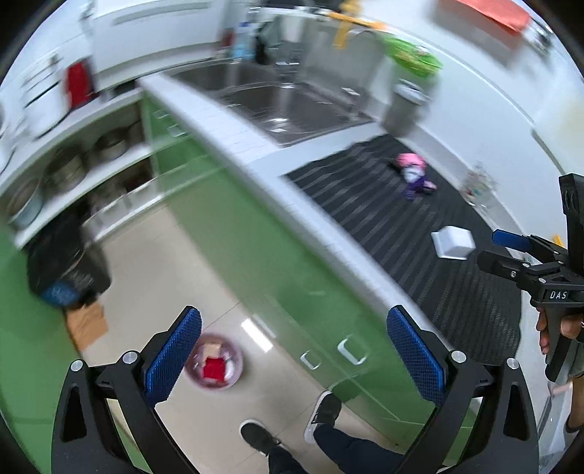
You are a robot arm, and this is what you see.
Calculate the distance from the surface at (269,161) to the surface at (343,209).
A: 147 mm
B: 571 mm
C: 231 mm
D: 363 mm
A
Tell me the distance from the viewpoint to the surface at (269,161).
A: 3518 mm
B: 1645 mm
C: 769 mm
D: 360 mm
D
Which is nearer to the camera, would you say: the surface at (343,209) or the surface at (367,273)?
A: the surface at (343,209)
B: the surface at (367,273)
B
